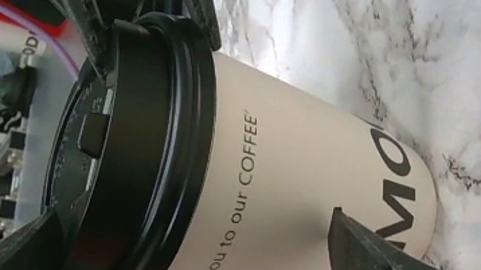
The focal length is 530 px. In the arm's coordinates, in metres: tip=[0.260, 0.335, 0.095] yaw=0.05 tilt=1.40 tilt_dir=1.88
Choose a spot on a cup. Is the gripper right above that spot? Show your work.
Cup: pixel (294, 192)
Spot straight below the gripper: (197, 231)
Gap right in the picture: about 0.023 m
Gap up in the picture: about 0.008 m
Picture right, in the arm's axes = (cos(yaw), sin(yaw)) = (cos(0.05), sin(0.05)) = (0.999, 0.050)
Picture up, in the arm's axes = (-sin(yaw), cos(yaw)) = (-0.050, 0.999)
Move = gap right * picture right + gap up * picture up = 0.023 * (0.999, 0.050) + 0.008 * (-0.050, 0.999) = (0.023, 0.009) m
New position = tip + move = (0.260, 0.335) + (0.023, 0.009) = (0.283, 0.344) m
Distance to move = sqrt(0.023^2 + 0.009^2) = 0.025 m
Lined up (within 0.02 m)? 0.025 >= 0.02, so no
